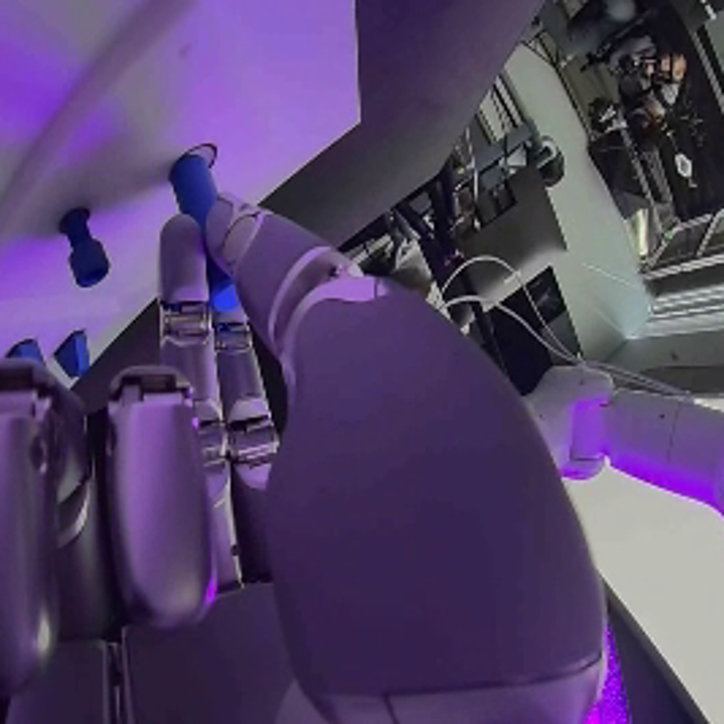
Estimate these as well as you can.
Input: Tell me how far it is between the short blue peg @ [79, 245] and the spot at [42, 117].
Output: About 1.6 inches.
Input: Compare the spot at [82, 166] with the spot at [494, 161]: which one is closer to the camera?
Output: The spot at [82, 166].
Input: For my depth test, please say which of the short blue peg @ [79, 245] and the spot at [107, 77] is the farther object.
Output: The short blue peg @ [79, 245].
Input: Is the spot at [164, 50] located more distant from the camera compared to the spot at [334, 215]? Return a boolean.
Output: False
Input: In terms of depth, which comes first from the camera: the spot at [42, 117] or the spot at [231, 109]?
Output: The spot at [42, 117].
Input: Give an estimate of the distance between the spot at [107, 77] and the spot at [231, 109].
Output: About 2.3 inches.
